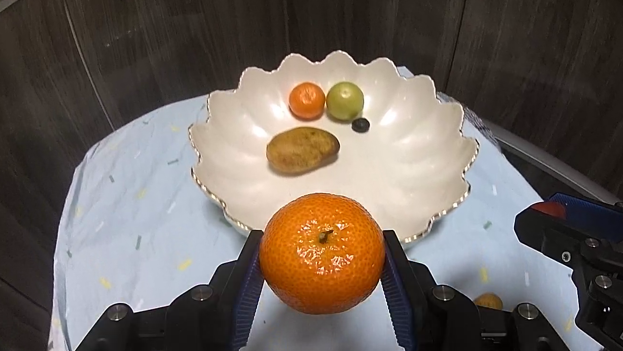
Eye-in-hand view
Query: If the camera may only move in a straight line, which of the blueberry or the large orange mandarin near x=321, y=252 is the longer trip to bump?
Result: The blueberry.
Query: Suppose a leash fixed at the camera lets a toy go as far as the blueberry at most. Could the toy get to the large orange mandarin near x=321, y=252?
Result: Yes.
